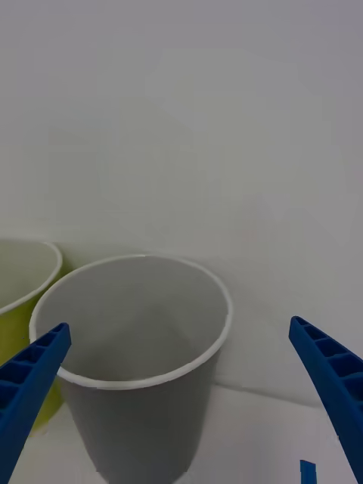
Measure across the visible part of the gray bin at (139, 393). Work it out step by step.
True span ≈ 26.1 cm
Edge pixels: (93, 461), (149, 255)
Span in pixels = √((149 − 93)² + (461 − 255)²) = 213 px
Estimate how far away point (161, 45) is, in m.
0.305
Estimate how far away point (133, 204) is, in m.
0.384
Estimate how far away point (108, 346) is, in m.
0.412
